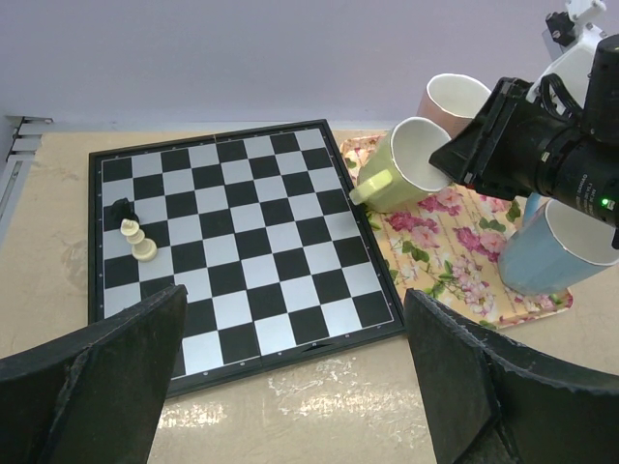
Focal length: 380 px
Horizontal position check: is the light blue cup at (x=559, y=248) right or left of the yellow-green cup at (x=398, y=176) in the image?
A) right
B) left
A
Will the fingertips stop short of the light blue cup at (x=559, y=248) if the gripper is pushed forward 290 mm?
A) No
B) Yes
A
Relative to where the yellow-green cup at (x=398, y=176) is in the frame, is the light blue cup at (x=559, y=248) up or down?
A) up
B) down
B
